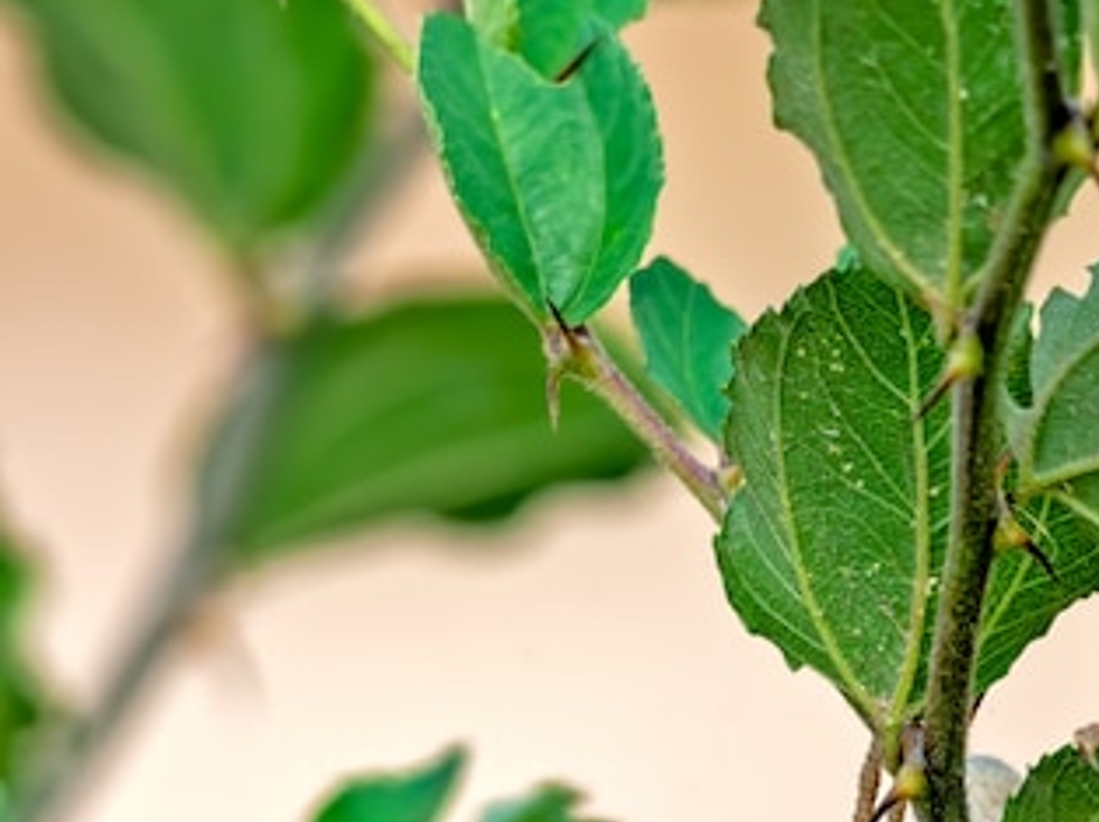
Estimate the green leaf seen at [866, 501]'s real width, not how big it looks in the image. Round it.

2 centimetres

